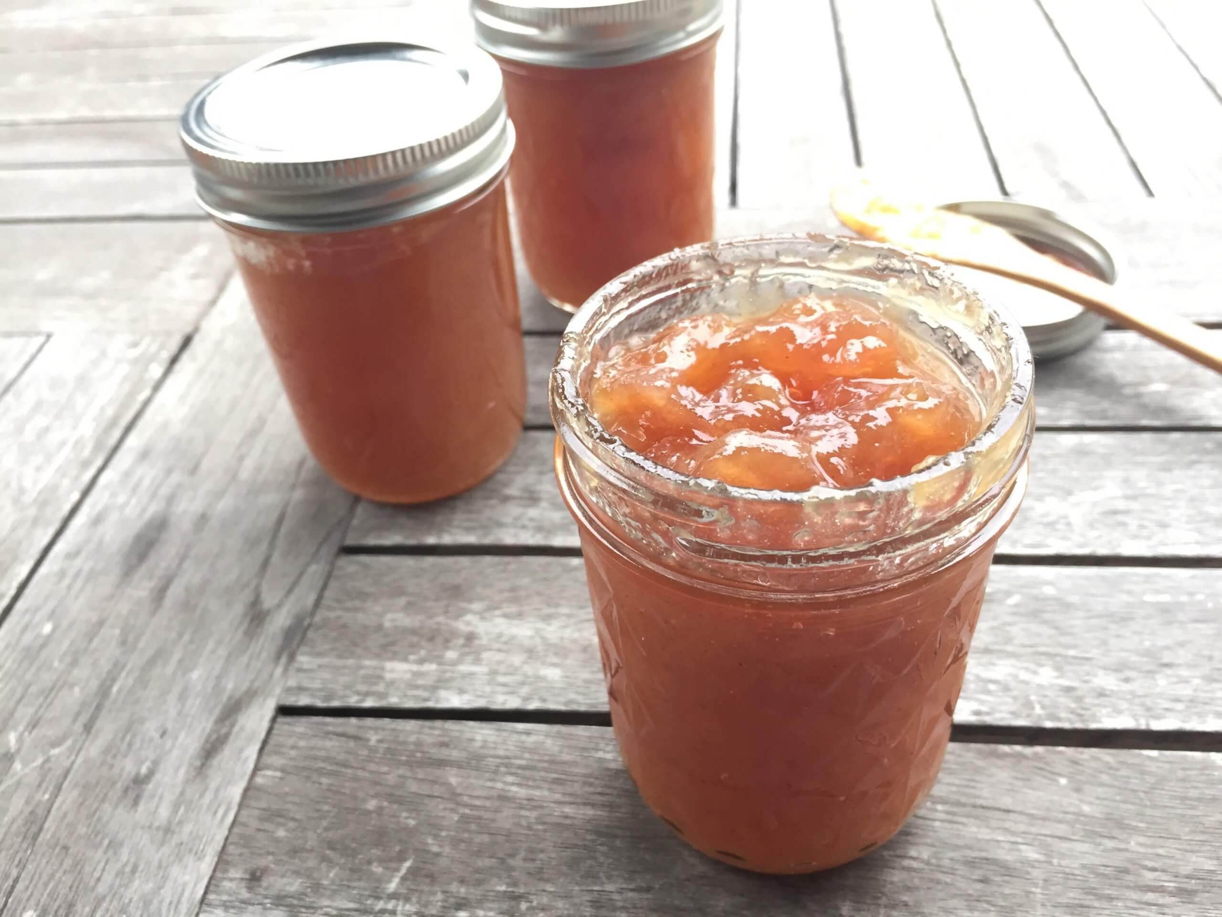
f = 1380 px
**What's the physical length of the amber colored jam @ column 782, row 659, in millimetres? Format: JSON**
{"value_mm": 84}

**Can I get the width of the amber colored jam @ column 782, row 659, in millimetres? Format: JSON**
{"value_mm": 59}

**Give the depth of the chunky fruit jam @ column 784, row 396 relative to the camera. Use millimetres. Format: JSON**
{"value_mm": 213}

**How far back from the lens is the amber colored jam @ column 782, row 659, in millimetres? Format: JSON**
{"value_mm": 197}

